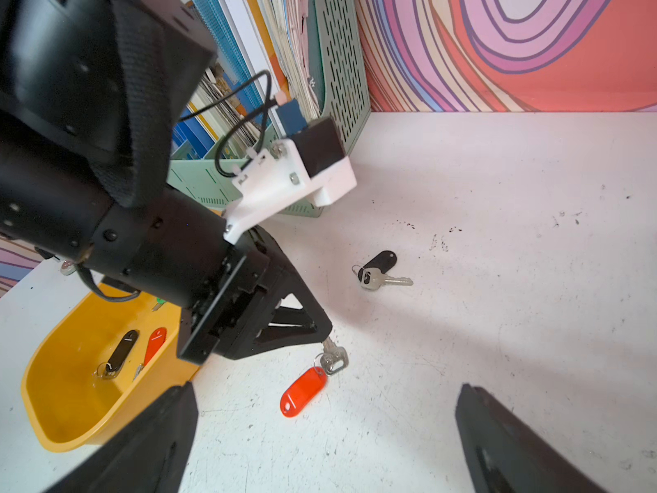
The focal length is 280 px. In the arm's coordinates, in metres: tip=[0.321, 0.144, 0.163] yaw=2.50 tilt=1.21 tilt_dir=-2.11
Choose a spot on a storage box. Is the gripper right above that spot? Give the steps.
Storage box: at (73, 410)
Where the gripper would land: (383, 463)
Gap right in the picture ≈ -0.308 m
Gap up in the picture ≈ 0.042 m
Picture right, in the arm's axes = (cos(yaw), sin(yaw)) = (cos(2.50), sin(2.50)) = (-0.801, 0.598)
Picture up, in the arm's axes = (-sin(yaw), cos(yaw)) = (-0.598, -0.801)
Move = gap right · picture right + gap up · picture up = -0.308 · (-0.801, 0.598) + 0.042 · (-0.598, -0.801) = (0.222, -0.218) m
New position = tip + move = (0.321, 0.144) + (0.222, -0.218) = (0.543, -0.074) m
Distance to move = √(0.222² + (-0.218)²) = 0.311 m
Lined up (within 0.02 m)? 0.311 ≥ 0.02, so no
